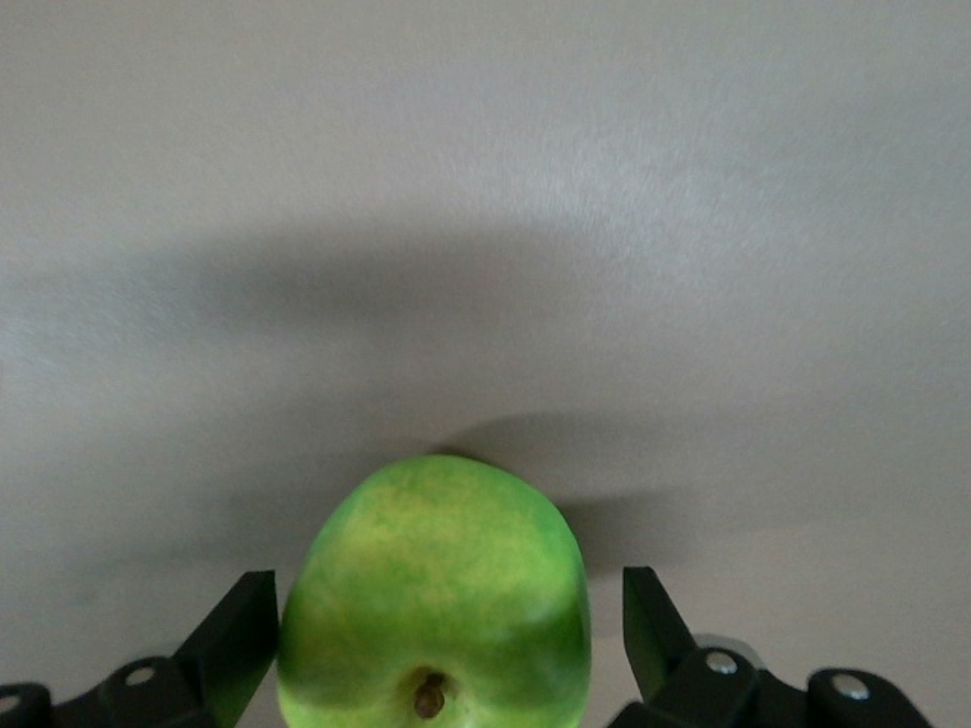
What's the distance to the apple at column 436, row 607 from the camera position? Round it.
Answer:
12 centimetres.
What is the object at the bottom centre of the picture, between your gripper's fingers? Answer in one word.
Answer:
Apple
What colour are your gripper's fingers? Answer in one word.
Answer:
Black
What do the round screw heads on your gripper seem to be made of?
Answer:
They seem to be made of shiny metal.
